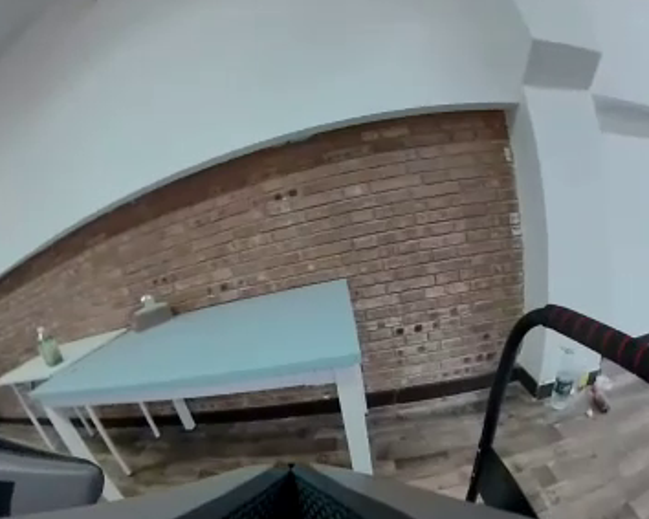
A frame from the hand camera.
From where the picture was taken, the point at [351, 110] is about 113 cm away.
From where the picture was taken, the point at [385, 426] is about 121 cm away.
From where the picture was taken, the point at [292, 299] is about 110 cm away.
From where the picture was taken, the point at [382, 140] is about 126 cm away.
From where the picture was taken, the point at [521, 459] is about 82 cm away.
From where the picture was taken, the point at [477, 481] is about 45 cm away.
